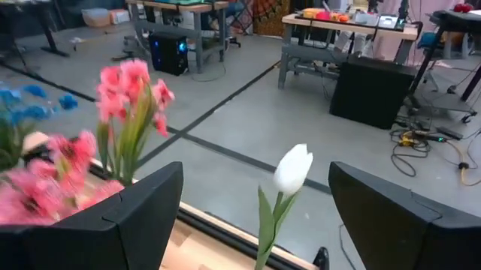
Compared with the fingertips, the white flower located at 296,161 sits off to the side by 39 mm right.
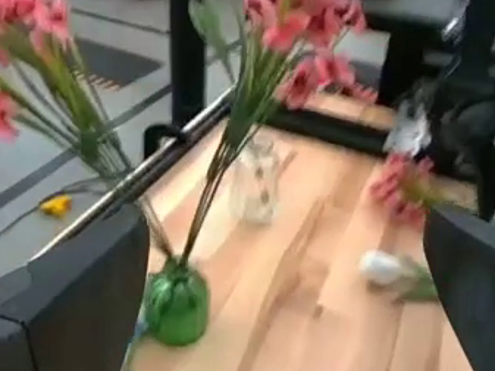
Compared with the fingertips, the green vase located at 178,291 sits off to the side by 76 mm left.
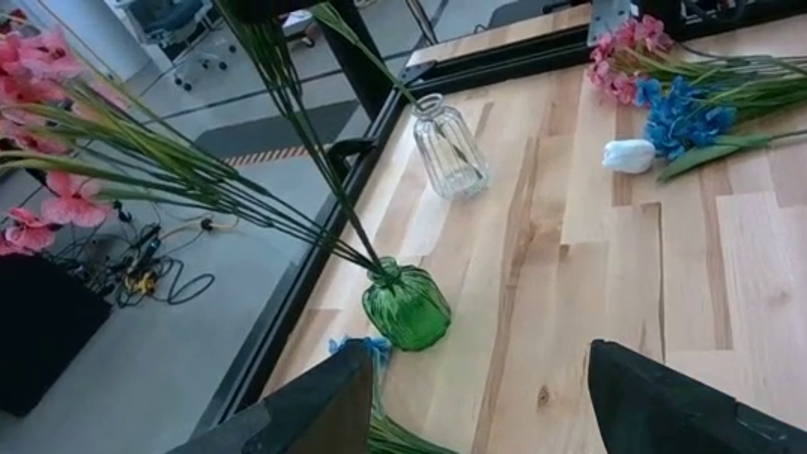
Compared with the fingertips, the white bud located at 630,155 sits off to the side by 171 mm right.
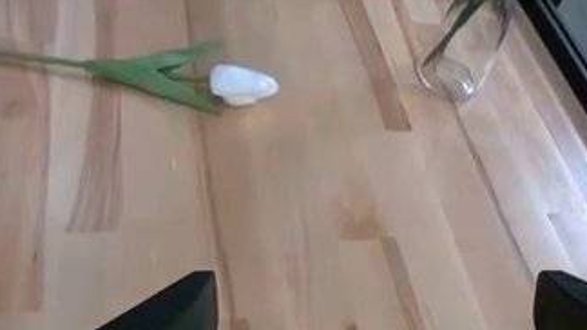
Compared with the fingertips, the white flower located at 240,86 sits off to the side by 80 mm left.
